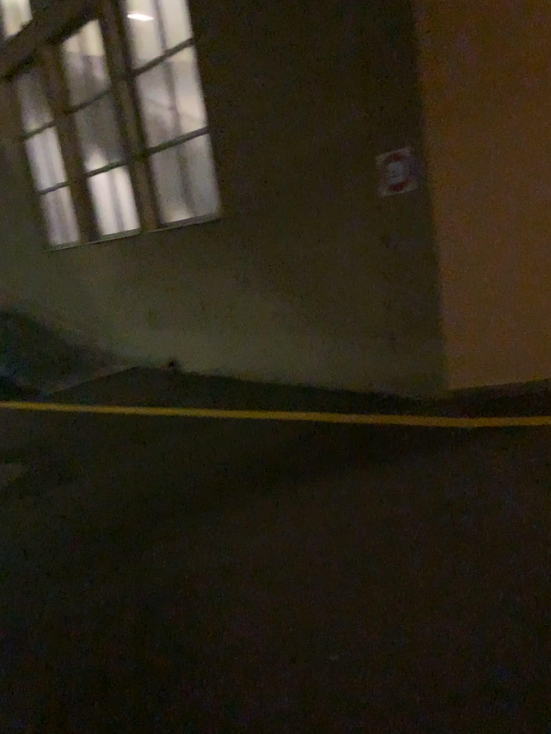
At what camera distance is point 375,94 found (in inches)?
167

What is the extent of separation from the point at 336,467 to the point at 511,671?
6.44ft

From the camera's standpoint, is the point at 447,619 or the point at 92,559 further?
the point at 92,559

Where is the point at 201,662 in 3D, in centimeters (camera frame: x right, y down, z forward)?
(-27, 114, 227)

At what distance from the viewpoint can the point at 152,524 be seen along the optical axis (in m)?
3.51

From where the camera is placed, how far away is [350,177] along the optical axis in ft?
15.0

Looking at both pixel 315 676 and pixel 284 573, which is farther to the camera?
pixel 284 573

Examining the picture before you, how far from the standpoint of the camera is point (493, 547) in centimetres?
271

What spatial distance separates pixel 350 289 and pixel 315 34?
190cm

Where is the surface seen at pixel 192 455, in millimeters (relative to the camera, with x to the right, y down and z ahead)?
(-613, 726, 4543)

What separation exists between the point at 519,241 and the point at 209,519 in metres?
2.92

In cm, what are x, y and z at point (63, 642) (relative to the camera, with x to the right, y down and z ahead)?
(-88, 119, 254)

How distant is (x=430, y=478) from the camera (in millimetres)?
3480

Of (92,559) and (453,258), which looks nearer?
(92,559)

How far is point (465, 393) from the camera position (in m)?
4.59

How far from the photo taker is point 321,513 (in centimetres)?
329

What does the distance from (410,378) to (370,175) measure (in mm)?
1554

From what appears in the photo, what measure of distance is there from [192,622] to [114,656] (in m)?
0.33

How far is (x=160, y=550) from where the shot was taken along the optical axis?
3186mm

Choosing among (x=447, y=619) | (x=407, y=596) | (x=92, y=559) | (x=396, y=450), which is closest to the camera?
(x=447, y=619)

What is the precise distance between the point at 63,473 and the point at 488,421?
317 cm

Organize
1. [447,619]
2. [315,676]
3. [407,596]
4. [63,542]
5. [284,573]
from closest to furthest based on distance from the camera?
[315,676] → [447,619] → [407,596] → [284,573] → [63,542]

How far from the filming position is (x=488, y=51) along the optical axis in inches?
162
